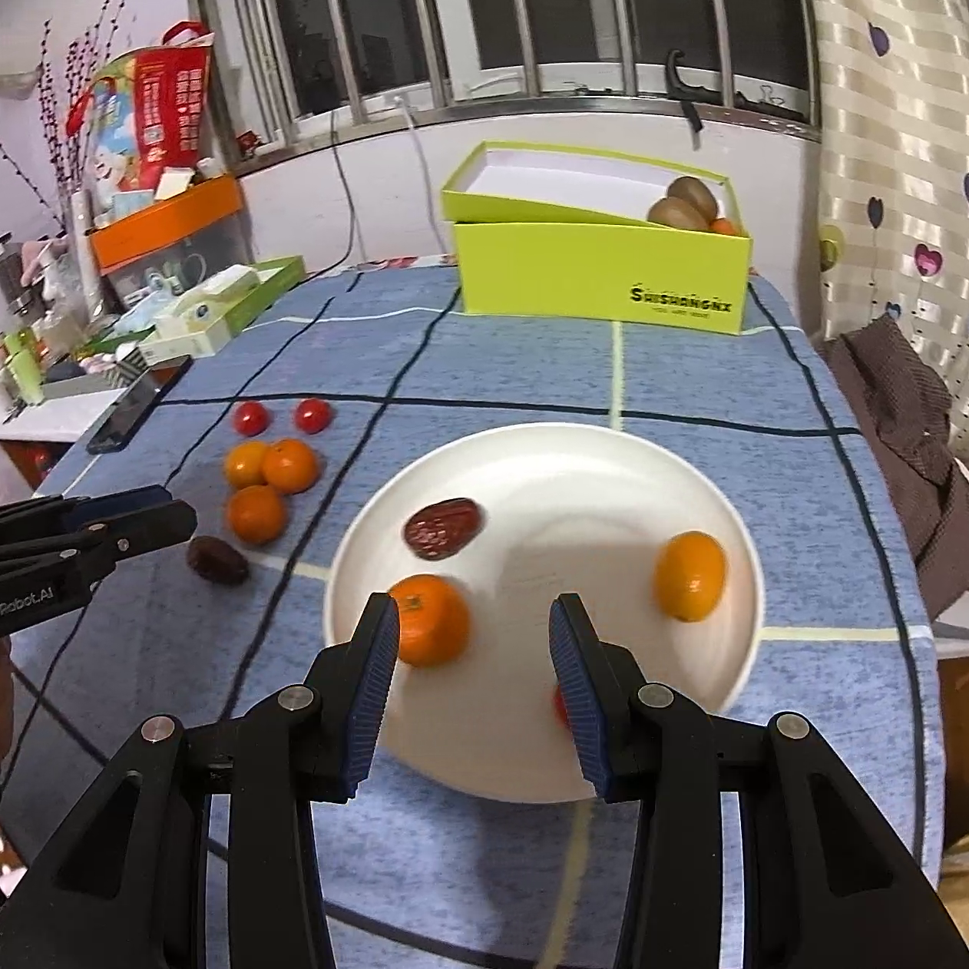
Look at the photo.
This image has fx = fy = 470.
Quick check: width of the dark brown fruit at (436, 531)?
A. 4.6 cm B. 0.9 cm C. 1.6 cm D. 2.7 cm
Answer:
D. 2.7 cm
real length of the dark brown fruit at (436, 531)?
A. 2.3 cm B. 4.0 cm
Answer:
B. 4.0 cm
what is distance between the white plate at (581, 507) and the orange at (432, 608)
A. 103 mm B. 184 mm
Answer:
A. 103 mm
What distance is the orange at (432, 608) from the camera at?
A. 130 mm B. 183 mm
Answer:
B. 183 mm
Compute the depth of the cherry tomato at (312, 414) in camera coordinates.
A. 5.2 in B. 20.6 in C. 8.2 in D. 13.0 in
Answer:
D. 13.0 in
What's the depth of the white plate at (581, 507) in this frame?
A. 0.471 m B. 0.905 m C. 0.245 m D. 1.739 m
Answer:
C. 0.245 m
